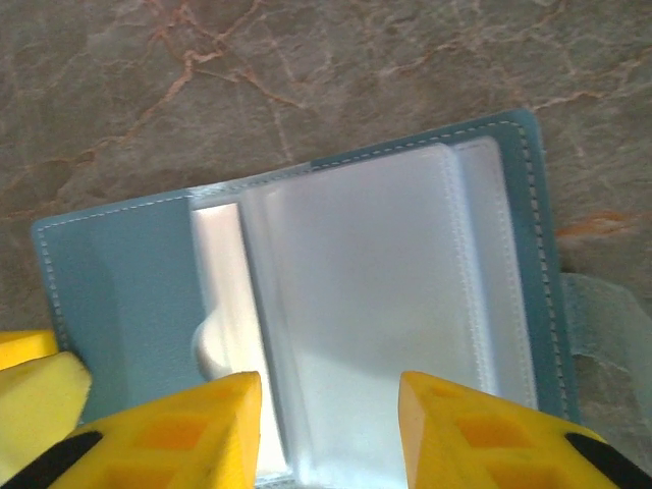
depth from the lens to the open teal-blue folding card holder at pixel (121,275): 13.0 centimeters.
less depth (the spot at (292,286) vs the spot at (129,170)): The spot at (292,286).
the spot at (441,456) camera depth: 6.3 centimeters.
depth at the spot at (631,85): 9.2 centimeters.
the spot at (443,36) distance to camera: 10.5 centimeters.
